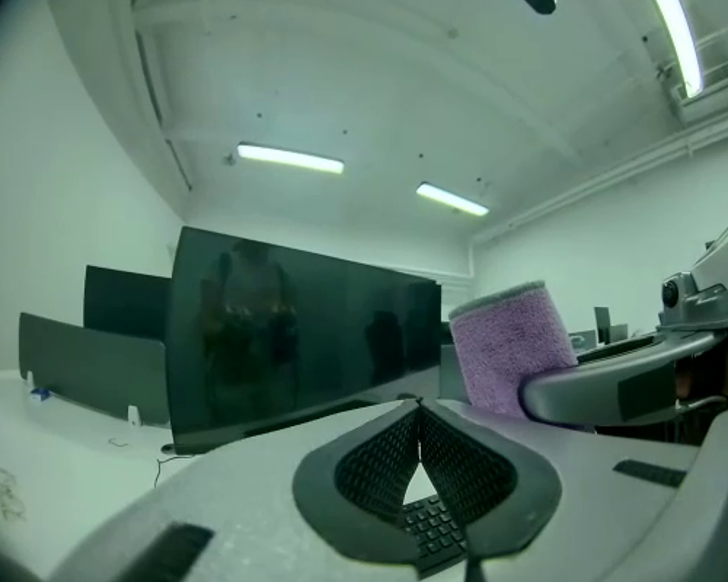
- Depth-wise, the spot at (x=353, y=112) or the cloth @ (x=511, y=345): which comes first?
= cloth @ (x=511, y=345)
- Estimate the depth separation of the spot at (x=380, y=255) relative to the spot at (x=259, y=154). Use metres. Number only.
= 1.5
- Less than 8.8 metres between the lens and the spot at (x=462, y=229)? Answer yes or no.
= Yes.
- Estimate, in the real 3D scene, the distance from the cloth @ (x=511, y=345) to the spot at (x=462, y=229). Use metres. Number only.
= 4.5
